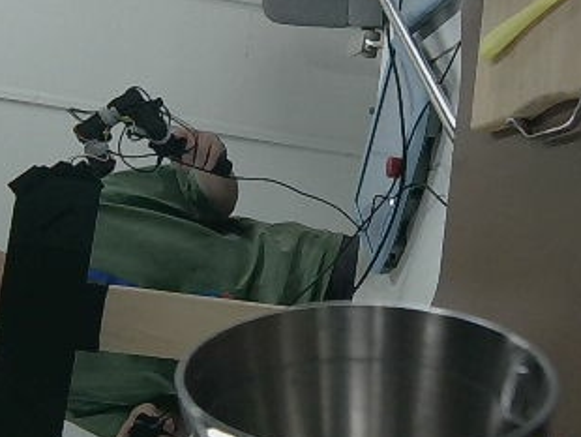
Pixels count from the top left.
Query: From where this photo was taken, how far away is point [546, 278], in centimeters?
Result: 55.3 cm.
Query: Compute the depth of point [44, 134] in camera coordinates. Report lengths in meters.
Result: 2.537 m.
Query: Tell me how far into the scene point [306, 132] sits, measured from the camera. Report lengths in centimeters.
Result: 267.5 cm.
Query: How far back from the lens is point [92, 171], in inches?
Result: 51.2 in.
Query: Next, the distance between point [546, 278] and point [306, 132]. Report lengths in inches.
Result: 84.5 in.
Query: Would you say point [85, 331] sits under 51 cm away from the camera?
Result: No.
